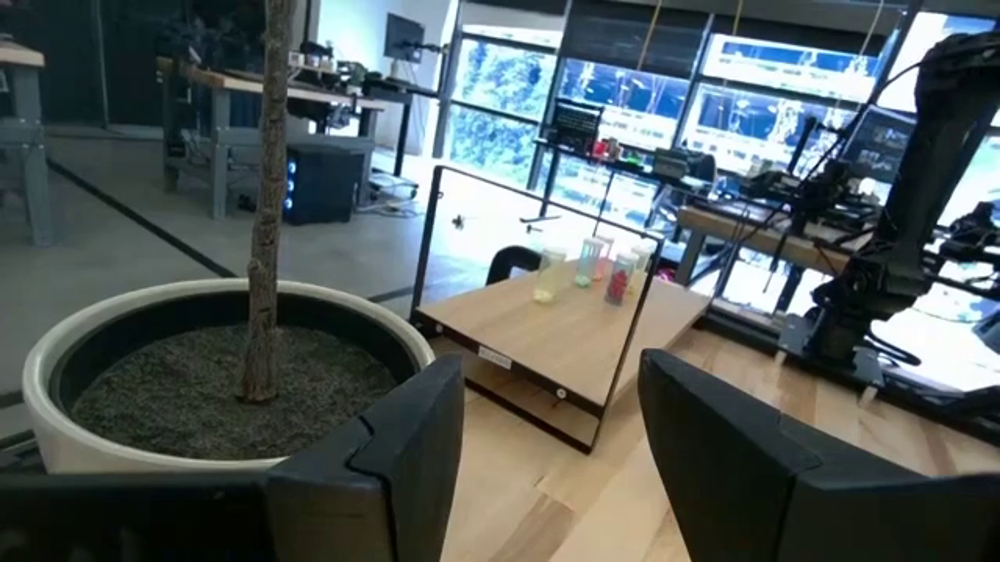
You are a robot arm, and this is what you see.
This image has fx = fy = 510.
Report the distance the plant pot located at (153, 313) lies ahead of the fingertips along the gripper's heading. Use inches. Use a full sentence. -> The gripper's remaining advance to be level with the plant pot located at (153, 313) is 3.2 in.
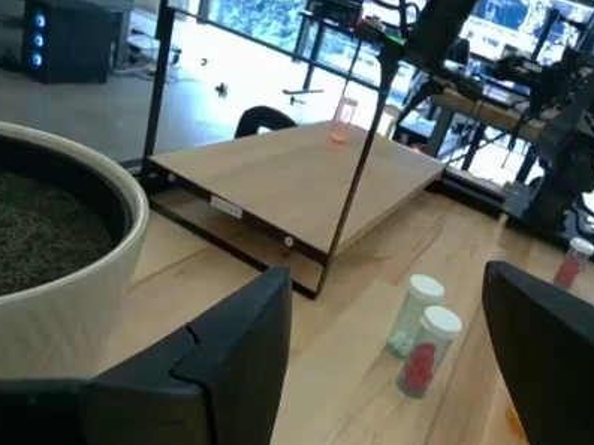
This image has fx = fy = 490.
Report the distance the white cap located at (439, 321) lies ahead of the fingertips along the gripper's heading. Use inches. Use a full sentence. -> The gripper's remaining advance to be level with the white cap located at (439, 321) is 7.1 in.
